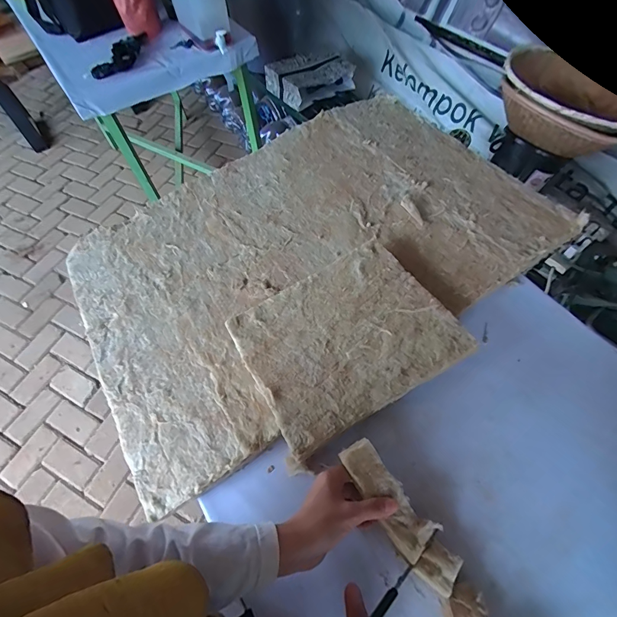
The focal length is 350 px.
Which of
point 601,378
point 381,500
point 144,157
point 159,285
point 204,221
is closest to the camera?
point 381,500

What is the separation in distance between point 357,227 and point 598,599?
0.571m

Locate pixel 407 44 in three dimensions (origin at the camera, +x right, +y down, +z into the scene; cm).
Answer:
(46.3, -123.1, 165.3)

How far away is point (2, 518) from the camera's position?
238 mm

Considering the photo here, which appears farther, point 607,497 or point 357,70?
point 357,70

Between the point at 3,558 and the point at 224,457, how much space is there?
25.3cm

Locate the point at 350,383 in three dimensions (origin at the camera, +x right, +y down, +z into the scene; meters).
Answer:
(0.056, 0.099, 0.470)

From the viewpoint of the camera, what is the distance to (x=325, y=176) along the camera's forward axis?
713 mm

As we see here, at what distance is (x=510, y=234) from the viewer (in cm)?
60.3

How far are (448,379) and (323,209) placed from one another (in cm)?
37.2

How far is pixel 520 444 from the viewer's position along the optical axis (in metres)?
0.468

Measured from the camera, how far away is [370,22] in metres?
1.777

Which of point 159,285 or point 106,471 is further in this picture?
point 106,471

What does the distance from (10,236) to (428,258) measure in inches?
78.70

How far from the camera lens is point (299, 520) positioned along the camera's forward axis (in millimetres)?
360

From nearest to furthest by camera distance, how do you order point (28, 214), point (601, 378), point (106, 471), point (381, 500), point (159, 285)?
point (381, 500)
point (601, 378)
point (159, 285)
point (106, 471)
point (28, 214)

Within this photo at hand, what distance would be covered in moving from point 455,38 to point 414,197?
145.2 cm

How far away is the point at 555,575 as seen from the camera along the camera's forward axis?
1.302 ft

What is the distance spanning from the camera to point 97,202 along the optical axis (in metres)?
2.002

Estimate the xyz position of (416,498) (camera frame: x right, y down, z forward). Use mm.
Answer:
(136, 240, 447)

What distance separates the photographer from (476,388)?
50.3 cm

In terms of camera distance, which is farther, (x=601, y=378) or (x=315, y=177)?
(x=315, y=177)

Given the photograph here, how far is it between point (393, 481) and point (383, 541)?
88 millimetres
